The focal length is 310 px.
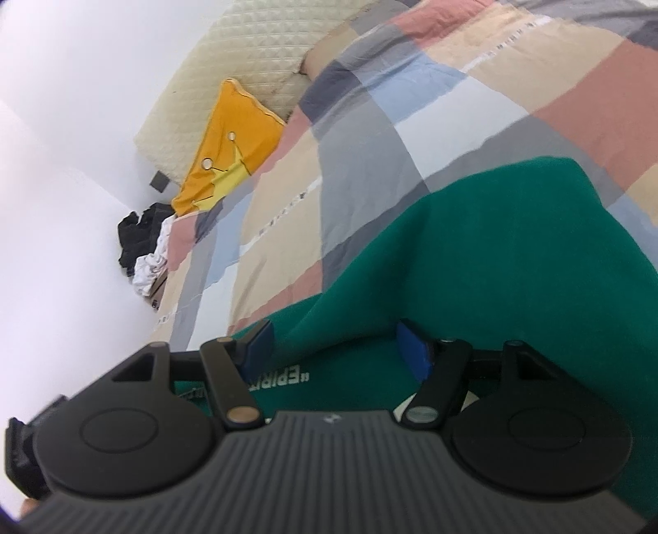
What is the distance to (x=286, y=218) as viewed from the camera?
1.837 feet

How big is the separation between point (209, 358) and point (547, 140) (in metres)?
0.332

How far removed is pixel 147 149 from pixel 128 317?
83.1 cm

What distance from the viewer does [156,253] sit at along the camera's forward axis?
4.194 ft

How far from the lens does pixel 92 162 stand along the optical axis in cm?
126.6

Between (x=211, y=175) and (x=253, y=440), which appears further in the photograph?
(x=211, y=175)

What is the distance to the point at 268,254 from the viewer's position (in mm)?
529

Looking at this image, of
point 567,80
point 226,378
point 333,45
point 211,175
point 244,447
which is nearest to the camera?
point 244,447

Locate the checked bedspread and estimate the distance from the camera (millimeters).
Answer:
(370, 136), 500 millimeters

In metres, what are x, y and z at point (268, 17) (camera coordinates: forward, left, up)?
(0.794, 0.227, 0.815)

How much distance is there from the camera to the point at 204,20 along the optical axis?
2.724ft

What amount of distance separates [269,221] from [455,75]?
1.504ft

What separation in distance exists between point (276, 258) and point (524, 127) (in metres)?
0.410

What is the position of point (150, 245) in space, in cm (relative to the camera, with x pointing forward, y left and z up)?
(132.0, 91.0, 5.0)

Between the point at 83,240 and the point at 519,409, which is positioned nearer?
the point at 519,409

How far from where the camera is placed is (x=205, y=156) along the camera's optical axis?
41.03 inches

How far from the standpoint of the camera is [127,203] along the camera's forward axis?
149.5cm

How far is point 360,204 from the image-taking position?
403 mm
